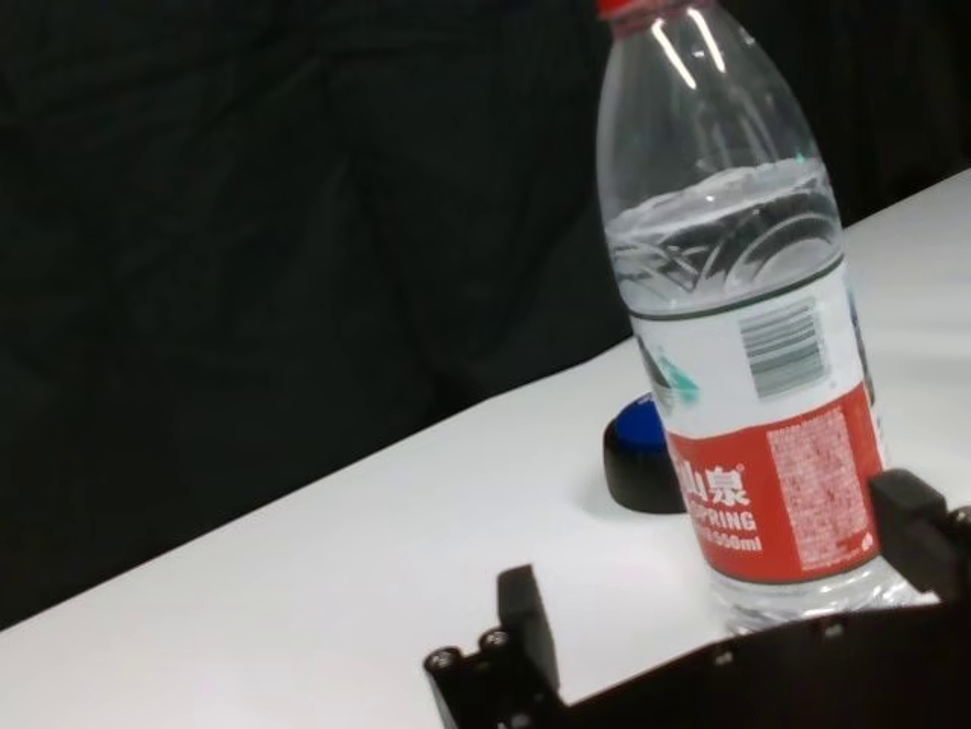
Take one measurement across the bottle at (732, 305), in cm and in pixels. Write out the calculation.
Actual span ~ 6.0 cm
Edges: (632, 325), (847, 283)
Span in pixels = sqrt((847 - 632)**2 + (325 - 283)**2) = 219 px
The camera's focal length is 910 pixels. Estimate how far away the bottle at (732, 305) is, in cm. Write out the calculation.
Depth = focal length * actual span / span in pixels = 910 * 6.0 / 219 = 24.9 cm
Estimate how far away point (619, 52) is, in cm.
25.1
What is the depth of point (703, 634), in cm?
32.7
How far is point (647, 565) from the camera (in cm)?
38.1
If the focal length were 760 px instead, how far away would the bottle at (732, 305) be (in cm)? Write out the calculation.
Depth = focal length * actual span / span in pixels = 760 * 6.0 / 219 = 20.8 cm
